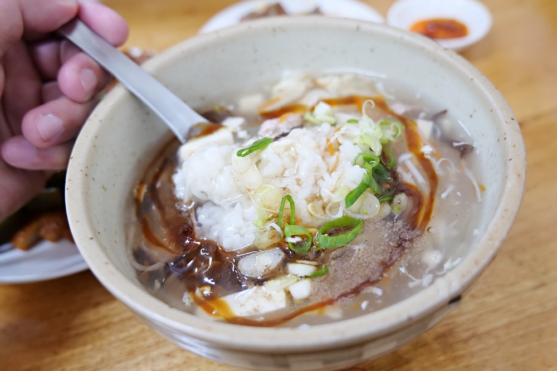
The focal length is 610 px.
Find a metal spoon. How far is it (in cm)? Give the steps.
Location: (134, 78)
Edge pixels: (66, 24), (191, 126)
Span in the image = √((191 - 66)² + (126 - 24)²) = 161 px
True span ≈ 6.5 cm
Depth = focal length · true span / span in the image = 610 · 6.5 / 161 = 24.6 cm
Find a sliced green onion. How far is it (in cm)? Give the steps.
Location: (340, 238)
Edge pixels: (317, 242), (363, 221)
Span in the image = √((363 - 317)² + (242 - 221)²) = 51 px
True span ≈ 1.7 cm
Depth = focal length · true span / span in the image = 610 · 1.7 / 51 = 20.3 cm
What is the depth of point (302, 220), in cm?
21.4
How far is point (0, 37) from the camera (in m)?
0.228
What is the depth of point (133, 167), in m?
0.249
